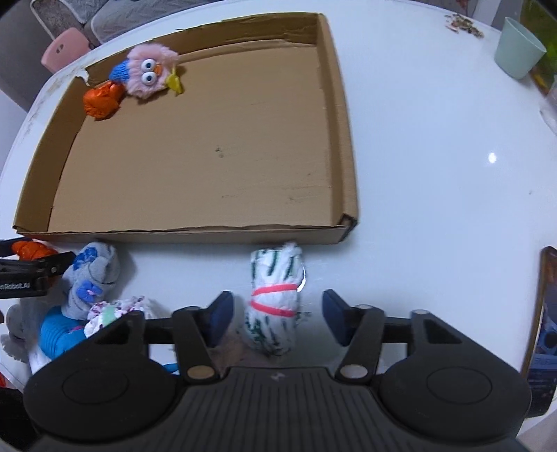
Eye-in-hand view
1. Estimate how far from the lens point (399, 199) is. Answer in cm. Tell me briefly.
18.2 centimetres from the camera.
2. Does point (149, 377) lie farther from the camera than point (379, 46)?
No
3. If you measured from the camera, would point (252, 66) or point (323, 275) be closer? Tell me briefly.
Point (323, 275), it seems.
